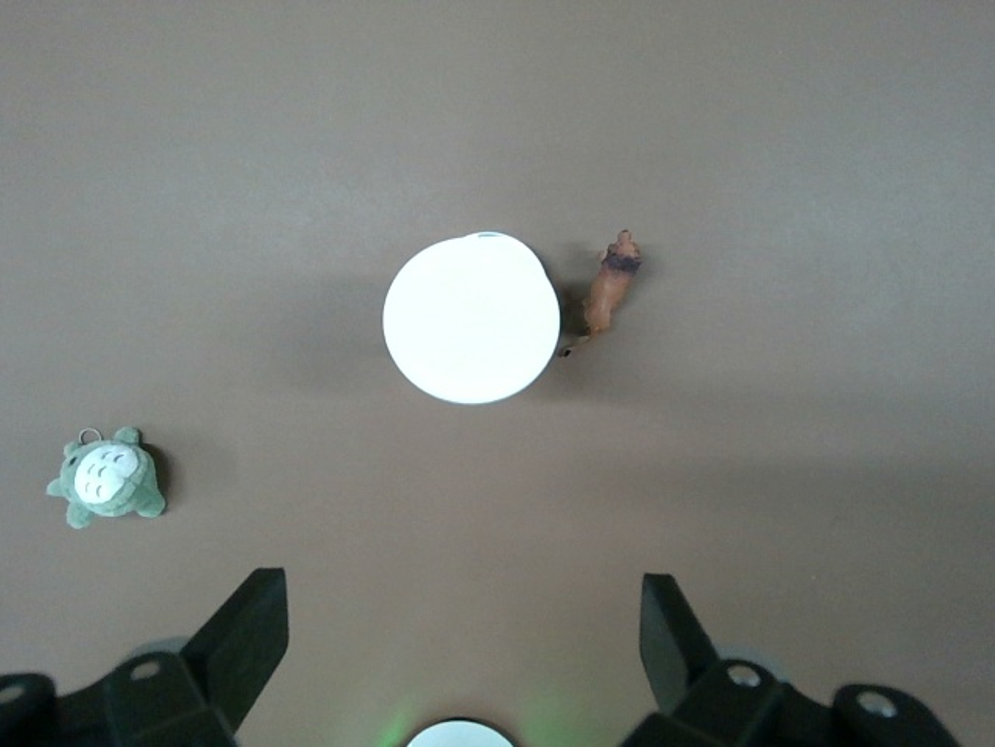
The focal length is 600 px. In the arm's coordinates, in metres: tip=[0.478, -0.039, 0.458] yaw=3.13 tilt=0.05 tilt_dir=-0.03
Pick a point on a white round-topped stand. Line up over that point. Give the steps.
White round-topped stand: at (471, 316)
Going straight down, the gripper lands at: (515, 400)
Offset right in the picture ≈ -0.020 m
Offset up in the picture ≈ 0.083 m
Picture right, in the arm's axes = (cos(yaw), sin(yaw)) = (cos(3.13), sin(3.13)) = (-1.000, 0.012)
Picture up, in the arm's axes = (-sin(yaw), cos(yaw)) = (-0.012, -1.000)
Move = offset right * picture right + offset up * picture up = -0.020 * (-1.000, 0.012) + 0.083 * (-0.012, -1.000) = (0.019, -0.083) m
Goal = tip + move = (0.478, -0.039) + (0.019, -0.083) = (0.497, -0.122) m
Length of the move = sqrt(0.019^2 + (-0.083)^2) = 0.085 m
Lined up to begin with (within 0.02 m)? 0.085 >= 0.02, so no
